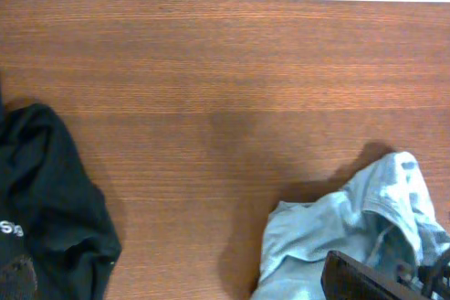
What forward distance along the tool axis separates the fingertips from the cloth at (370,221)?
~0.197 m
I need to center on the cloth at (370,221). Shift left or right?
Right
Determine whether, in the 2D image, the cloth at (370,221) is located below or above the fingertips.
Above
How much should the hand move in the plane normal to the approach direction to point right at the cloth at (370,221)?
Right by 0.212 m and down by 0.132 m
